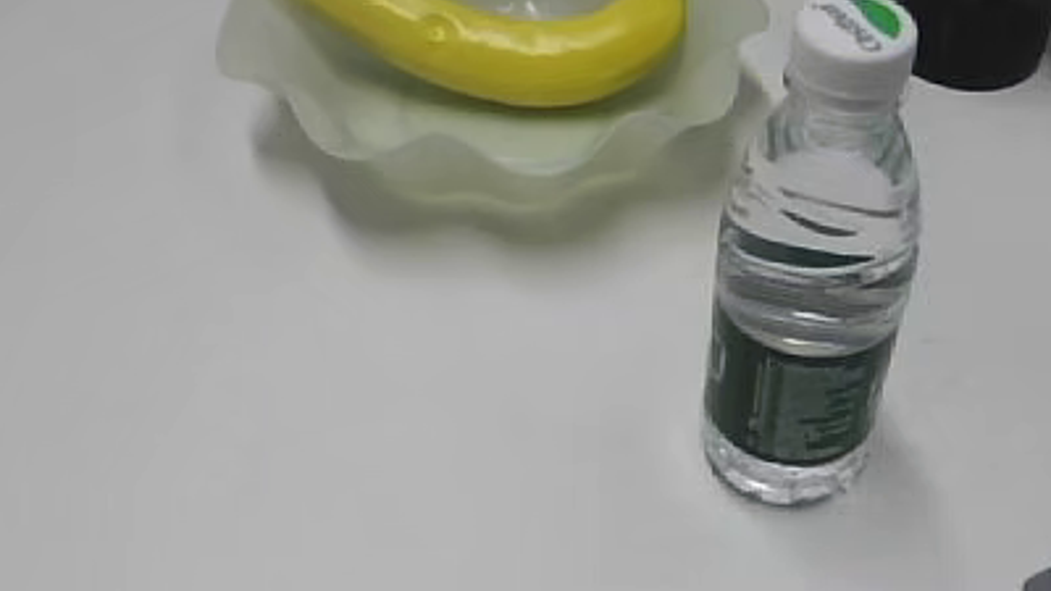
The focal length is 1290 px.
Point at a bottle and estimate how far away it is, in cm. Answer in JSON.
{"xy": [815, 266], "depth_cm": 35.2}
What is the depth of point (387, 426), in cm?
44.2
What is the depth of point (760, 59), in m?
0.600
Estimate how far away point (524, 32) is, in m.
0.533
